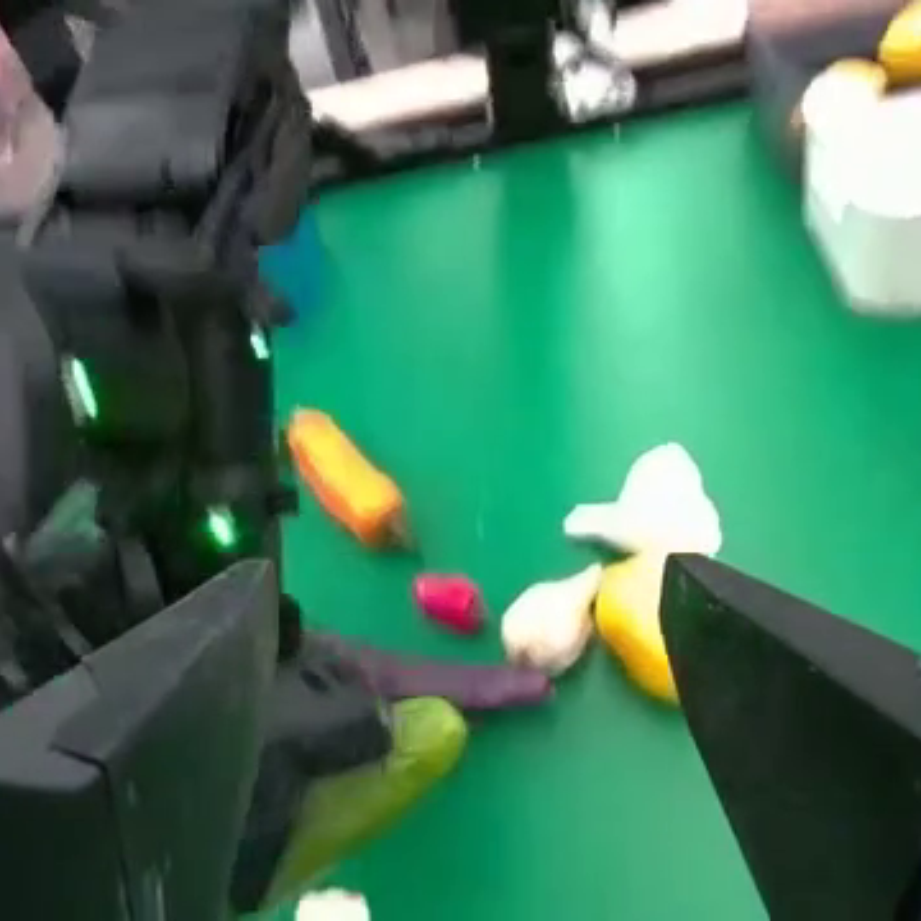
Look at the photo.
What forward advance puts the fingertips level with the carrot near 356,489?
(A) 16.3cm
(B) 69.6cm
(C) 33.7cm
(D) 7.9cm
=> (C)
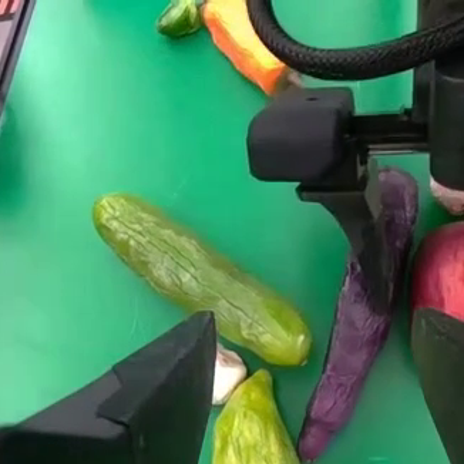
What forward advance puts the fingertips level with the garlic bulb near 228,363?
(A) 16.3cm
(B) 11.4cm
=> (B)
